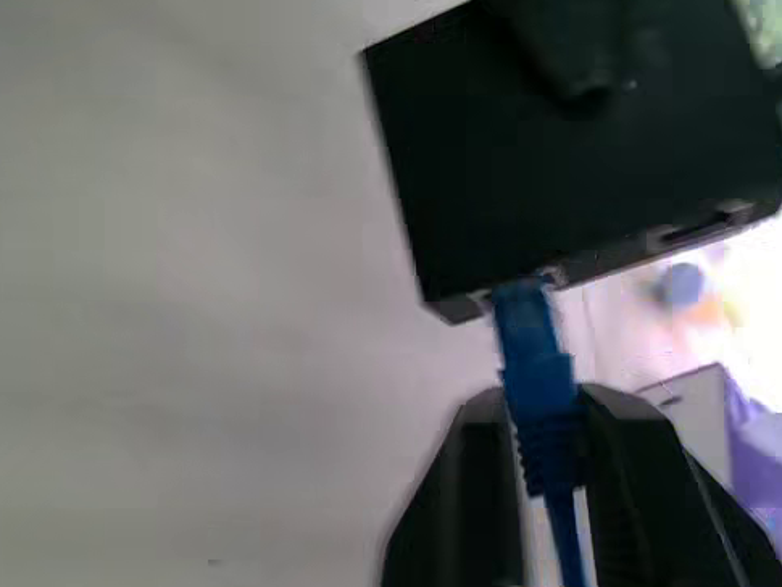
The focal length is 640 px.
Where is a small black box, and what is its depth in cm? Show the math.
Position in the image: (518, 181)
Edges: (395, 184), (759, 66)
Apparent size = sqrt((759 - 395)**2 + (184 - 66)**2) = 383 px
Physical size ~ 5.7 cm
Depth = focal length * physical size / apparent size = 640 * 5.7 / 383 = 9.5 cm
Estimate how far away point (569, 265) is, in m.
0.100
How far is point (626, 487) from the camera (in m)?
0.069
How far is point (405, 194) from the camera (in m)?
0.101
